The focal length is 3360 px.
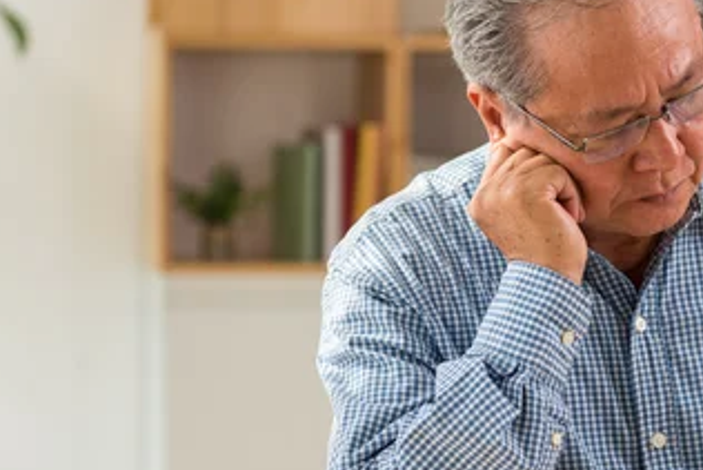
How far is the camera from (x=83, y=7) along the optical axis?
6.91m

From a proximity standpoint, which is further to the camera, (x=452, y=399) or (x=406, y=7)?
(x=406, y=7)

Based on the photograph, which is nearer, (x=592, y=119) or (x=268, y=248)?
(x=592, y=119)

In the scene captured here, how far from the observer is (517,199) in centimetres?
327

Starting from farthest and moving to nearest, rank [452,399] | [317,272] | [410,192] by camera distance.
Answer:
[317,272] > [410,192] > [452,399]

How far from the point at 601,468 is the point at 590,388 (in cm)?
9

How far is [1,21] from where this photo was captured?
22.5 ft

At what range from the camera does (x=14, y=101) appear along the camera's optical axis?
22.6 feet

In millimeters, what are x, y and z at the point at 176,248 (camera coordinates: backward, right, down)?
(-6906, -358, 27)

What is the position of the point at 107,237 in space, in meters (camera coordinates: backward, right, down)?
(-6.97, -0.50, 0.00)

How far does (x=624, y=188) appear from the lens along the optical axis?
3.27 metres

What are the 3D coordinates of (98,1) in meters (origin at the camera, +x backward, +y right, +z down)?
(-6.91, -0.52, -0.48)

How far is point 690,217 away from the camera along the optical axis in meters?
3.50

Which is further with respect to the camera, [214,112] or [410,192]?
[214,112]

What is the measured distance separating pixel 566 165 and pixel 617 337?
0.22 m

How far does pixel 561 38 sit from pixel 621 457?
44 centimetres

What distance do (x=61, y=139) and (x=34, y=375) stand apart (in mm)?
492

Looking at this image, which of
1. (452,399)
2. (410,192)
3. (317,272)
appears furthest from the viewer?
(317,272)

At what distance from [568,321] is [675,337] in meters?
0.33

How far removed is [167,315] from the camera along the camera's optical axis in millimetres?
6409

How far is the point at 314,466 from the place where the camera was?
21.1 feet

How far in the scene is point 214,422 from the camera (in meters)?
6.43

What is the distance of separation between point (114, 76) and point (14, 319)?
1.77 ft
